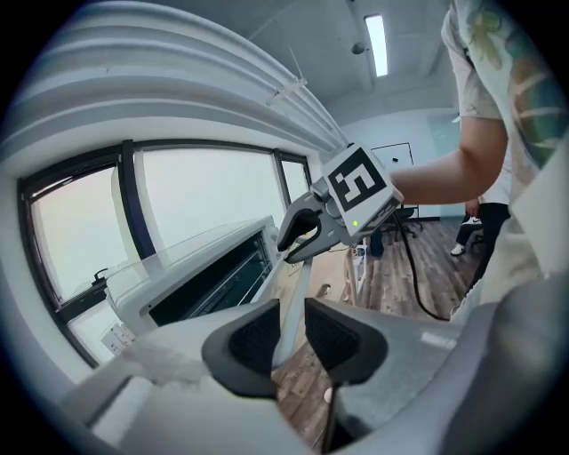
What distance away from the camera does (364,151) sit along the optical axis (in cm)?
11.1

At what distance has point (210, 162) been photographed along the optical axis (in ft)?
3.63

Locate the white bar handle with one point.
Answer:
(301, 285)

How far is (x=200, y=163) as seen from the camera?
103.3 cm

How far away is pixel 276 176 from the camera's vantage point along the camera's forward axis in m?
1.87

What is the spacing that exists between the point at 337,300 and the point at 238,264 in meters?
0.30

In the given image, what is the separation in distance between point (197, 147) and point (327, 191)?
4.542 feet

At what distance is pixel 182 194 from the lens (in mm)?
937

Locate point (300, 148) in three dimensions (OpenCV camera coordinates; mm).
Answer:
(222, -1326, 1945)

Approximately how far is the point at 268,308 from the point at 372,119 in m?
3.60

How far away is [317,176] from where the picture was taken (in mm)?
2455

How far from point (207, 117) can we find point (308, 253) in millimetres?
1206

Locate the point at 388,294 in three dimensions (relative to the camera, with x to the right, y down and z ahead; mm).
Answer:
(986, 620, 1057)

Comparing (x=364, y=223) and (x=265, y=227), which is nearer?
(x=364, y=223)

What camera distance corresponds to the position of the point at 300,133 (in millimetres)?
1775

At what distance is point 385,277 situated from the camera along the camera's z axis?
1.29 m

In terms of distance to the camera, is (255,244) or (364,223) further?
(255,244)
